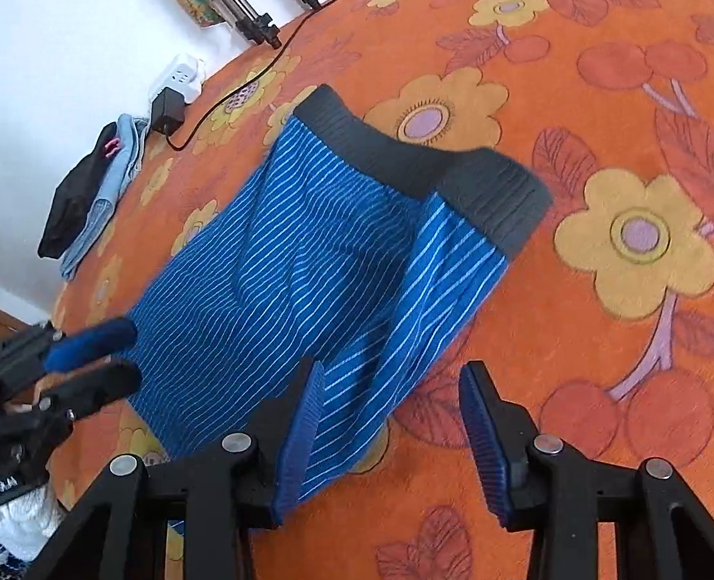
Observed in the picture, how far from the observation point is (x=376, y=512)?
13.6 centimetres

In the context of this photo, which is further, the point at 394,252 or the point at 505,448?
the point at 394,252

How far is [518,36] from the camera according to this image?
0.206 m

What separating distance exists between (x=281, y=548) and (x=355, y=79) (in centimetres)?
31.8

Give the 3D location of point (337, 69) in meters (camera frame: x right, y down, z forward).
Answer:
(-0.021, -0.193, 0.303)

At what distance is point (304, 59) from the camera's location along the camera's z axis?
0.355 metres

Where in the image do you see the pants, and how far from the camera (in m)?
(310, 252), 0.197 m

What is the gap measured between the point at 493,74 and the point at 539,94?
3.9 cm

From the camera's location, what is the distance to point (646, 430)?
3.80 inches

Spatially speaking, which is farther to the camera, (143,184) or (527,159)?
(143,184)

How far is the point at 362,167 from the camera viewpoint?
0.657 ft

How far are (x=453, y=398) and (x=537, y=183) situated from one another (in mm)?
86

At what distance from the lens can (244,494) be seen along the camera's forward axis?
0.068 metres

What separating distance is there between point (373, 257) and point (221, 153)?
0.837ft

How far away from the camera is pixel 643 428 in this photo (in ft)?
0.320

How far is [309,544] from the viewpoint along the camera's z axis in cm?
14.3

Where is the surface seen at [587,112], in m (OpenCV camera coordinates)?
(0.115, -0.089, 0.156)

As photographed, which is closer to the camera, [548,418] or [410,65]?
[548,418]
